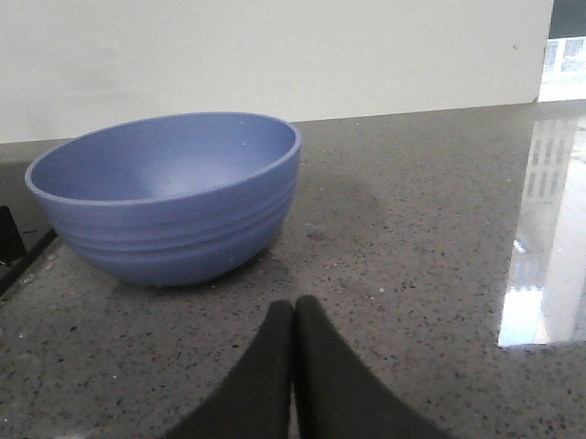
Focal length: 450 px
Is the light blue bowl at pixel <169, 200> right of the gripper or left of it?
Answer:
left
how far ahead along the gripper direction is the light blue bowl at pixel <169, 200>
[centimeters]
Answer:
~8.1cm
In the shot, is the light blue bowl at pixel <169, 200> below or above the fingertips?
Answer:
above
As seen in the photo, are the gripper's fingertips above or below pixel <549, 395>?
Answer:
above
